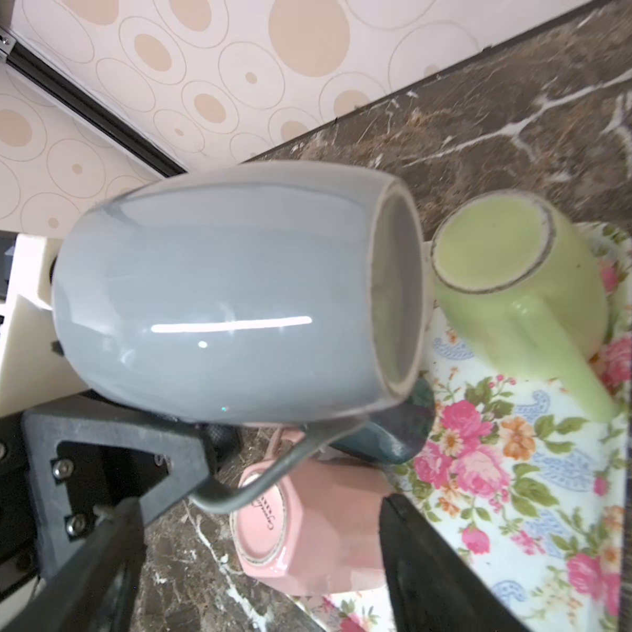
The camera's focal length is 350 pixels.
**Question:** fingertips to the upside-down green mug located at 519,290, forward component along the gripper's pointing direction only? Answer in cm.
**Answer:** 9.0 centimeters

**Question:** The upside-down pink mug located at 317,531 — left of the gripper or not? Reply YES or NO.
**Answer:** NO

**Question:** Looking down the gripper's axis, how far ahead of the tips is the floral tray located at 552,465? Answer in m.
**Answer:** 0.088 meters

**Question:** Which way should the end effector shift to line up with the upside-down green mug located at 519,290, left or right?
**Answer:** right

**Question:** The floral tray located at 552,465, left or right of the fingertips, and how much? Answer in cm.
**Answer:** 17.5 centimeters to the right

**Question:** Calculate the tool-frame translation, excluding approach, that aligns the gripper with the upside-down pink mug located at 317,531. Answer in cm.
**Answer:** 3.2 centimeters to the right; 10.3 centimeters down

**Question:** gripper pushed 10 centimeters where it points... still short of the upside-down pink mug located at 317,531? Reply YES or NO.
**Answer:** NO

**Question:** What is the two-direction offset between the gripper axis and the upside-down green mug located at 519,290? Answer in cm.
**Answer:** 12.2 centimeters to the right; 2.2 centimeters up

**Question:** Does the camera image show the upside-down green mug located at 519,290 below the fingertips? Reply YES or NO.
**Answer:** NO

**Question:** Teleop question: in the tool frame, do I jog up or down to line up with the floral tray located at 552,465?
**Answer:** down

